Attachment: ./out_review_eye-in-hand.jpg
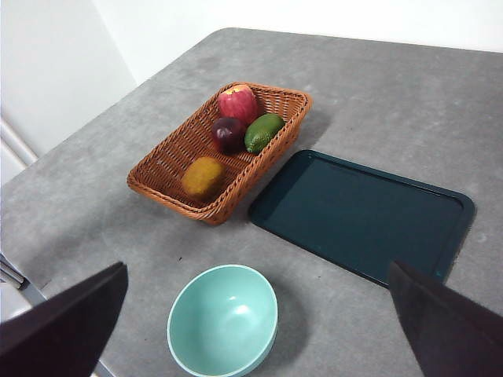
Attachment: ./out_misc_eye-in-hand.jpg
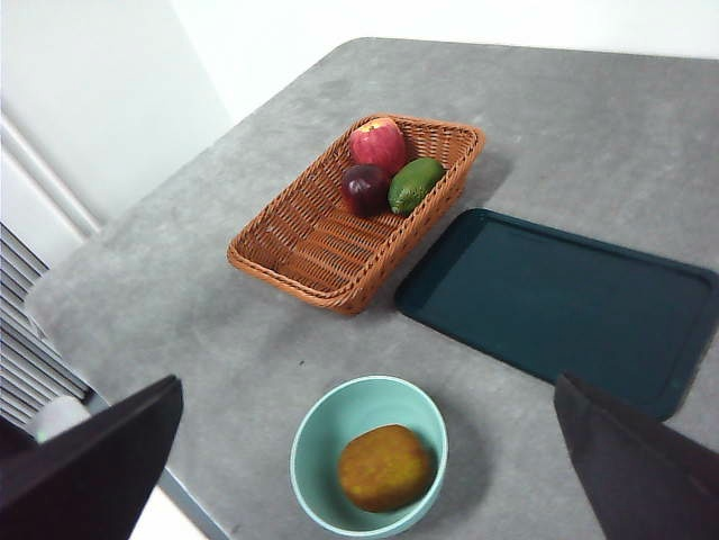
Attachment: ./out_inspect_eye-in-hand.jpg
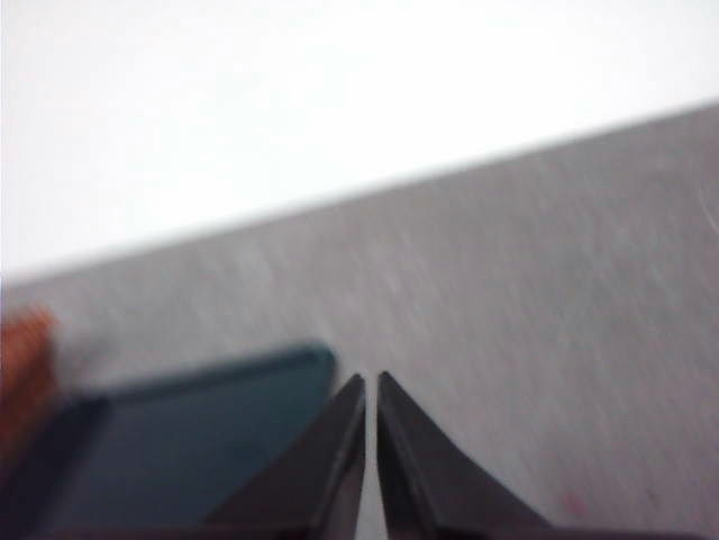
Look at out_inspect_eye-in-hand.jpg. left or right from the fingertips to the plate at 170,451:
left
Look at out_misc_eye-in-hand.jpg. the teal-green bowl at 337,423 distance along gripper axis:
24.3cm
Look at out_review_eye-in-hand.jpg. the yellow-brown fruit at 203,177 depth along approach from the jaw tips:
39.6cm
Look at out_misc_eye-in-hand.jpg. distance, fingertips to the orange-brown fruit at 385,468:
27.9cm
